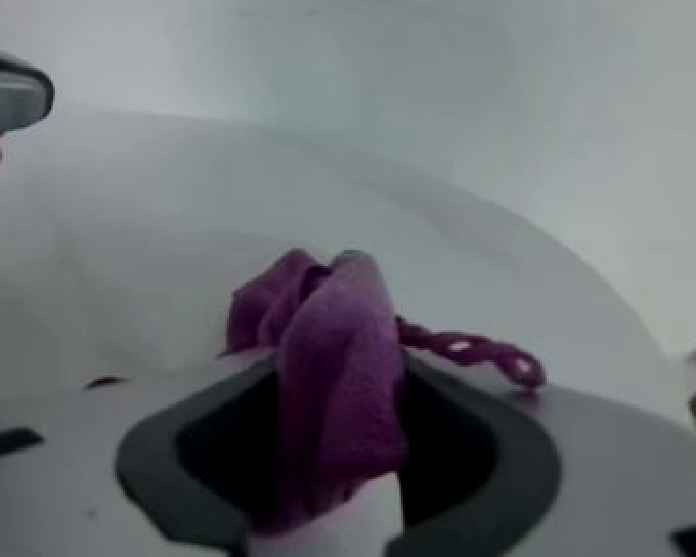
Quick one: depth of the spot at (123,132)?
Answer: roughly 15.3 inches
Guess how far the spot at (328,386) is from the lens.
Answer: roughly 3.7 inches
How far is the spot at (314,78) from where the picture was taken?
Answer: roughly 14.9 inches
